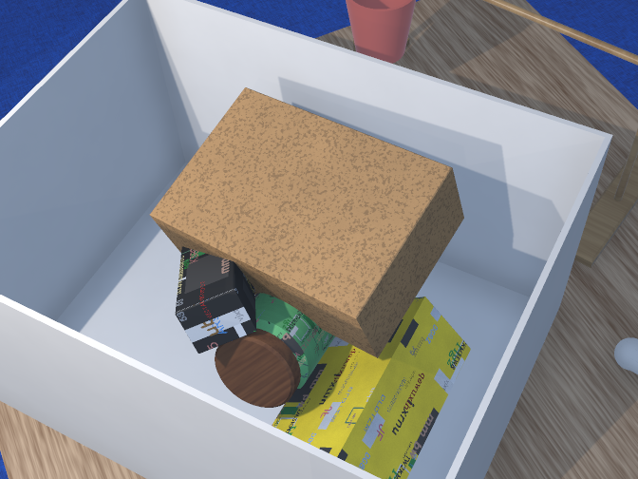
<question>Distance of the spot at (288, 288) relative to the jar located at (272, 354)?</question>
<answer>49 millimeters</answer>
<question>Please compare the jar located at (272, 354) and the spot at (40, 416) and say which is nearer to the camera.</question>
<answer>The jar located at (272, 354)</answer>
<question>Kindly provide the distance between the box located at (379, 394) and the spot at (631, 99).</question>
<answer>1630 millimeters</answer>
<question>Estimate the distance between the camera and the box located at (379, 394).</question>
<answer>629 millimeters</answer>
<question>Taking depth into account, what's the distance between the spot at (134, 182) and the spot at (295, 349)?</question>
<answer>287 millimeters</answer>
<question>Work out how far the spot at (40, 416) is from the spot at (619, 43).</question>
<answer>1831 millimeters</answer>
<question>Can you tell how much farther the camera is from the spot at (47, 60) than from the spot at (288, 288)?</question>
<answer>1604 millimeters</answer>
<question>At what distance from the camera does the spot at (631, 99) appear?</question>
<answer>2047 millimeters</answer>
